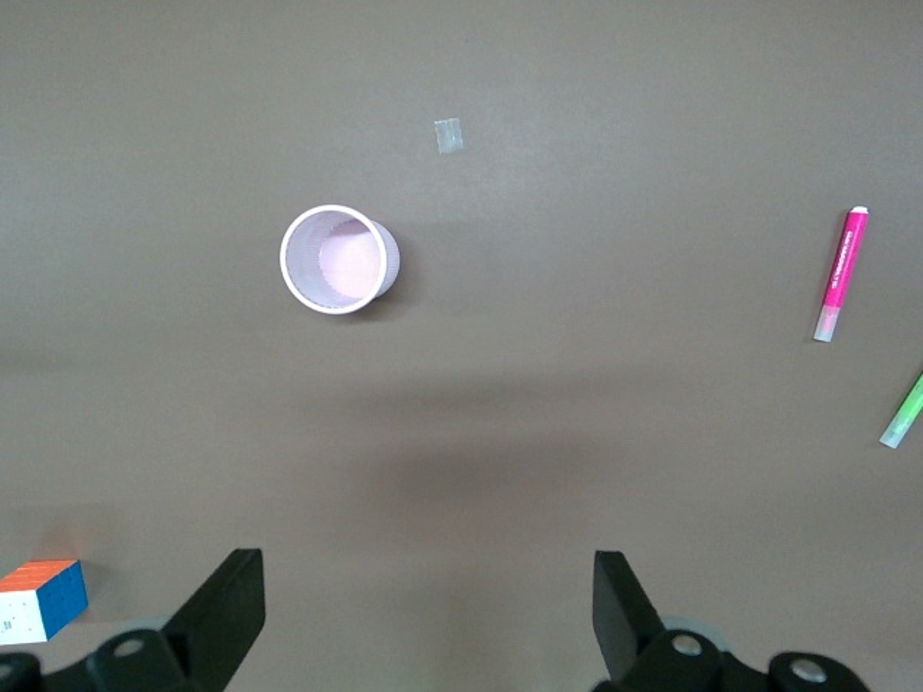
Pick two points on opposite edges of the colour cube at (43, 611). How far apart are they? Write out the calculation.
Actual size ≈ 8.5 cm
Opposite edges: (43, 561), (43, 642)
Size in pixels = 642 - 561 = 81 px
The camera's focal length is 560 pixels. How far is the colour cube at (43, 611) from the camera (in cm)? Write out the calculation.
Distance from the camera = focal length · actual size / size in pixels = 560 · 8.5 / 81 = 58.8 cm
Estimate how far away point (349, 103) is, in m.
0.52
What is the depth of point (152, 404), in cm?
58.8
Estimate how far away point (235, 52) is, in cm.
51.5
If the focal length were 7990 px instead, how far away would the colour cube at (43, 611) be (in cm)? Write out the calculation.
Distance from the camera = focal length · actual size / size in pixels = 7990 · 8.5 / 81 = 838.5 cm
